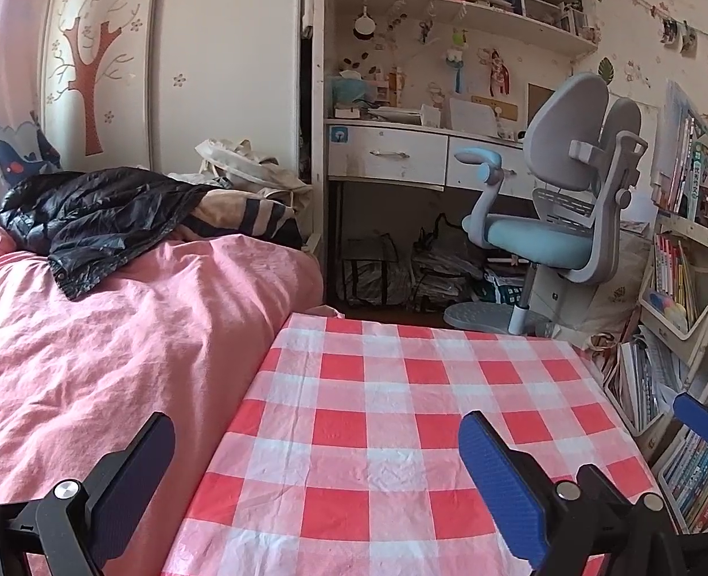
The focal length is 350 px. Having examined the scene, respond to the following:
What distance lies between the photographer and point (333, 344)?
0.495m

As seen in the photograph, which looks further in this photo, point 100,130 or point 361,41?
point 361,41

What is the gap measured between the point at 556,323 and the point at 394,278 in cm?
72.5

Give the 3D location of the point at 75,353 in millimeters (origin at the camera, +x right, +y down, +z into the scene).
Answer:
(-324, 71, 314)

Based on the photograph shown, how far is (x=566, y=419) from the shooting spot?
1.207ft

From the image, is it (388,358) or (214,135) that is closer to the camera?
(388,358)

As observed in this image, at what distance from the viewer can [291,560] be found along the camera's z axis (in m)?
0.203

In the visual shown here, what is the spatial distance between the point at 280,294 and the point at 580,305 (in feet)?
3.063

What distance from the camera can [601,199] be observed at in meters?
0.645

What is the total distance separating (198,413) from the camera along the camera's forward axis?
31.5 centimetres

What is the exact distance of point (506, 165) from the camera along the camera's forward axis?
113.0 centimetres

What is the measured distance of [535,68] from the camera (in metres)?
1.380

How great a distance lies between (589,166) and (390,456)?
2.547 feet

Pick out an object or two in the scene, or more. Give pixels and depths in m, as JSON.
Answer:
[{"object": "white desk", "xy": [391, 152], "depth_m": 1.136}, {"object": "black jacket", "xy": [98, 219], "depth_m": 0.617}, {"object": "pink duvet", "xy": [29, 357], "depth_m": 0.286}]

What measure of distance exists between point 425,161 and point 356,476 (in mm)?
1071

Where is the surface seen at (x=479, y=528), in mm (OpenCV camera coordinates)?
(116, 201, 239)

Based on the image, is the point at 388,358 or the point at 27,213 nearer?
the point at 388,358

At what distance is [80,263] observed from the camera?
471 millimetres
